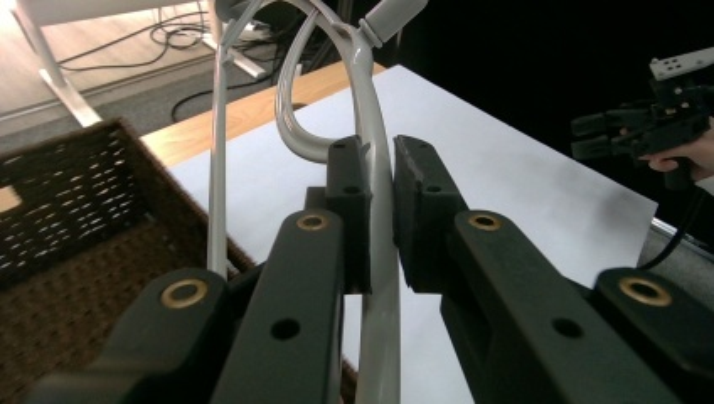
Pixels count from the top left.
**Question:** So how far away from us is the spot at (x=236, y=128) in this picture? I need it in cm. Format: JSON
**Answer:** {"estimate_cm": 56.2}

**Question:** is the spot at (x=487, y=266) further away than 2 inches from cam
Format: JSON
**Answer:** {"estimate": true}

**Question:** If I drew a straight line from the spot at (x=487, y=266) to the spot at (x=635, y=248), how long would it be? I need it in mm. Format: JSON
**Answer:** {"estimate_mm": 539}

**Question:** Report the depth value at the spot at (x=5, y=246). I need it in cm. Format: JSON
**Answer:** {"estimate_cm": 31.2}

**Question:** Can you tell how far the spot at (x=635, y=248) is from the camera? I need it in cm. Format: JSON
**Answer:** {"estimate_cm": 47.8}

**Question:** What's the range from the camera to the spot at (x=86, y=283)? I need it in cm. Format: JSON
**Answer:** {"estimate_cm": 33.1}

